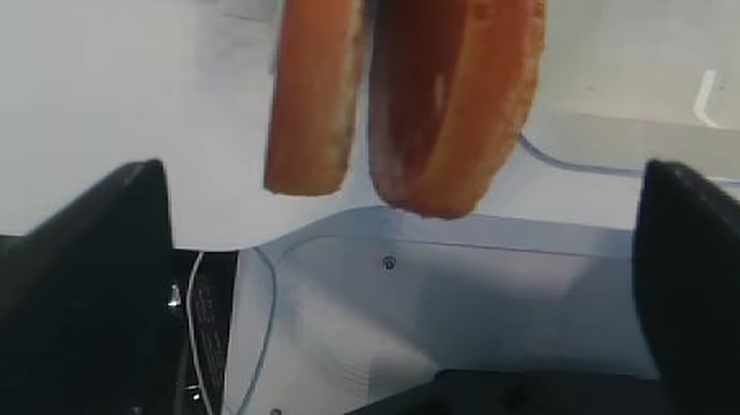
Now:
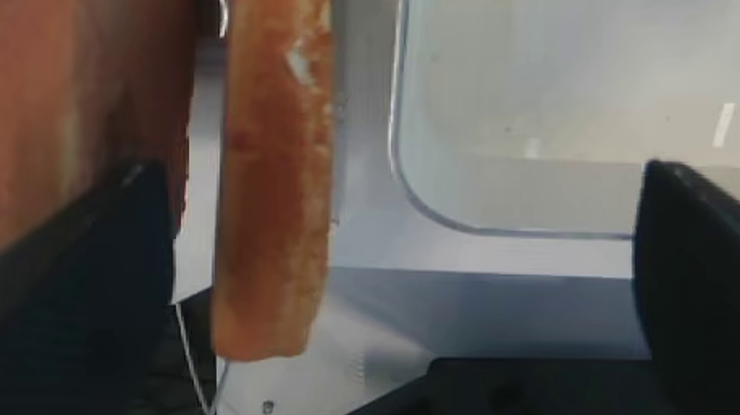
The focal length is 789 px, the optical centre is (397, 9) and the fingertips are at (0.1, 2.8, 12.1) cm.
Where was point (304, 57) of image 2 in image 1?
out of view
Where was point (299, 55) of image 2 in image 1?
out of view
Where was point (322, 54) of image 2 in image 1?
out of view
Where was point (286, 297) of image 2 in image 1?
[493, 138]
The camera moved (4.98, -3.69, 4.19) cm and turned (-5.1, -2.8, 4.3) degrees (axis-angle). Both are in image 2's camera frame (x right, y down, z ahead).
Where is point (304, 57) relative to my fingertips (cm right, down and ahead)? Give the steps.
In image 1: out of view, so can't triangulate
Estimated depth ≈ 12.8 cm
Right of the camera = (x - centre x) * depth / focal length = (304 - 397) * 12.8 / 789 = -1.5 cm
Down from the camera = (y - centre y) * depth / focal length = (57 - 9) * 12.8 / 789 = 0.8 cm
From the fingertips = (right, down, depth) - fingertips = (-1.5, 0.8, 12.8) - (0.1, 2.8, 12.1) = (-1.6, -2.0, 0.7) cm
Between the fingers? maybe
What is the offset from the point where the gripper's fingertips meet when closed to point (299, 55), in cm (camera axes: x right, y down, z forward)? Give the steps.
In image 1: out of view, so can't triangulate
Estimated depth ≈ 12.8 cm
Right of the camera = (x - centre x) * depth / focal length = (299 - 397) * 12.8 / 789 = -1.6 cm
Down from the camera = (y - centre y) * depth / focal length = (55 - 9) * 12.8 / 789 = 0.7 cm
From the fingertips = (right, down, depth) - fingertips = (-1.6, 0.7, 12.8) - (0.1, 2.8, 12.1) = (-1.7, -2.1, 0.7) cm
Between the fingers? maybe
